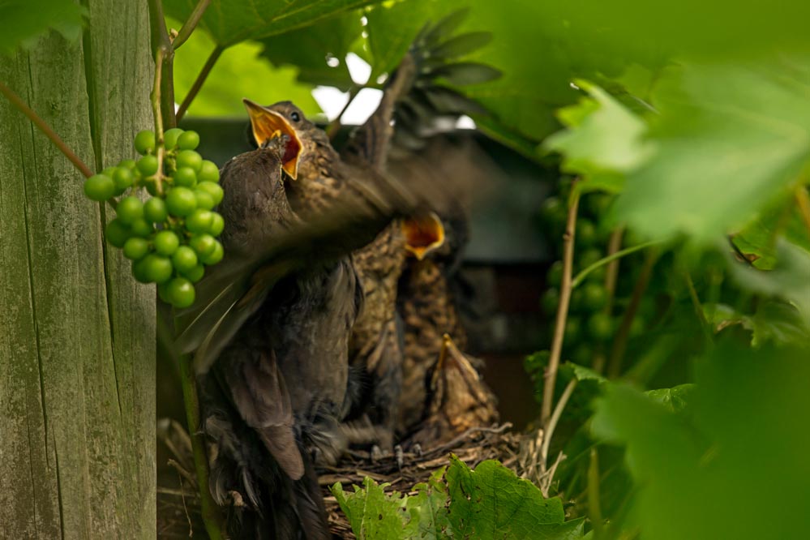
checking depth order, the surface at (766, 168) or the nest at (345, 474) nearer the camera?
Pretty sure it's the surface at (766, 168).
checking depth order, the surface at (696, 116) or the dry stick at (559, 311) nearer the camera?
Pretty sure it's the surface at (696, 116).
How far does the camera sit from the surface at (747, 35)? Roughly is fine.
About 28 centimetres.
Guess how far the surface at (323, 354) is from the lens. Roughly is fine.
Roughly 51 centimetres from the viewpoint.
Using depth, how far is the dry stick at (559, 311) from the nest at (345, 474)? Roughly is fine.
13 centimetres or so.
